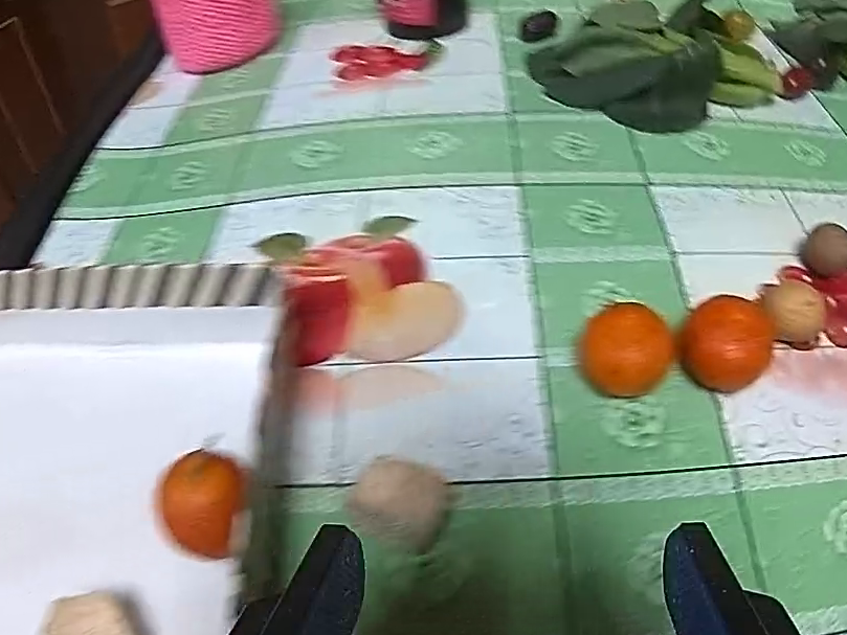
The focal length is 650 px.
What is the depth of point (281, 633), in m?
0.083
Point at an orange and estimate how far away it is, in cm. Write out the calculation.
Pixel: (622, 347)
Edges: (625, 302), (625, 397)
Size in pixels = 397 - 302 = 95 px
Actual size: about 3.0 cm
Distance = focal length * actual size / size in pixels = 650 * 3.0 / 95 = 20.5 cm
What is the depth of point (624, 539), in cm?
18.3
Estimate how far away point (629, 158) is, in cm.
29.0
